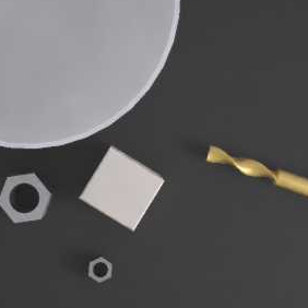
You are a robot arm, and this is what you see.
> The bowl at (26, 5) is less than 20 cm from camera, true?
No
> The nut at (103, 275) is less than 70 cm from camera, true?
Yes
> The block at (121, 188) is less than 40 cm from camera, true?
Yes
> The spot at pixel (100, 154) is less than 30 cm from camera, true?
No
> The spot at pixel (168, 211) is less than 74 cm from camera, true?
Yes
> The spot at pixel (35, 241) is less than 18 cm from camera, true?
No
